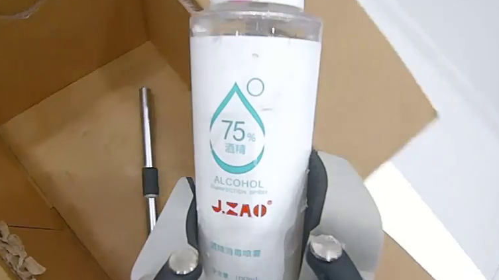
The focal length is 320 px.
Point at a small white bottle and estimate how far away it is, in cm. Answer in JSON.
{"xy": [254, 45], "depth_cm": 9.0}
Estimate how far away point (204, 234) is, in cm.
11.1
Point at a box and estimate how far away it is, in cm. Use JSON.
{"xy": [12, 8], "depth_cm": 26.4}
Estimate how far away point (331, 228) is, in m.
0.09
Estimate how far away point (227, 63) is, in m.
0.09
